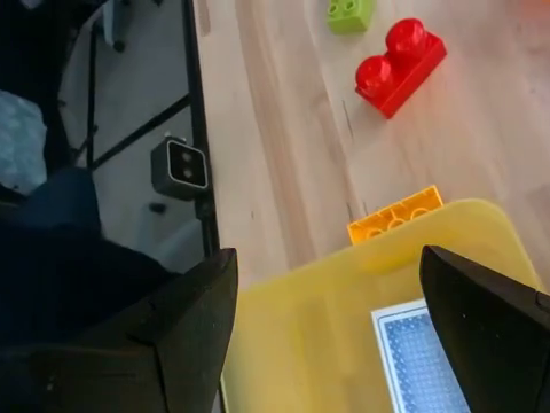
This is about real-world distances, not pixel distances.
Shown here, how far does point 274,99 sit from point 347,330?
8.63 inches

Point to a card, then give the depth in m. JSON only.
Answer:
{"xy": [424, 361], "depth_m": 0.209}

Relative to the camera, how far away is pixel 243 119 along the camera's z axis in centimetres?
37.5

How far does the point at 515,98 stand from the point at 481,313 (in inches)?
8.34

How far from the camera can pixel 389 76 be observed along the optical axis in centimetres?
25.2

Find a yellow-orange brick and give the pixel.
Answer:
(395, 215)

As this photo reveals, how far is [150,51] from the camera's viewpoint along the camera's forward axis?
2150 millimetres

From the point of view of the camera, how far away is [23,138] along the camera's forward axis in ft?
7.10

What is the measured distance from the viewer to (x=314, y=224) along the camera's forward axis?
30.0 centimetres

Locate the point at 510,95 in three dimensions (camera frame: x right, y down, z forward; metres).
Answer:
(0.153, -0.072, 0.231)

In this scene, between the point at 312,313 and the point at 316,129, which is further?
the point at 316,129

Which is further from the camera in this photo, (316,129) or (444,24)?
(316,129)

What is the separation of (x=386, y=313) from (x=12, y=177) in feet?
7.32

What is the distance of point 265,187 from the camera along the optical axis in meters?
0.34

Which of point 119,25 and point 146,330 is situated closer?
point 146,330

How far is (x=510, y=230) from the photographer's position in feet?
0.54

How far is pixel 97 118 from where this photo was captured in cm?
233.8

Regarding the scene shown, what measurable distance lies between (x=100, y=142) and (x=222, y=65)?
207.7 centimetres

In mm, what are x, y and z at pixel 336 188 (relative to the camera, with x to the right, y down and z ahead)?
(49, -14, 294)
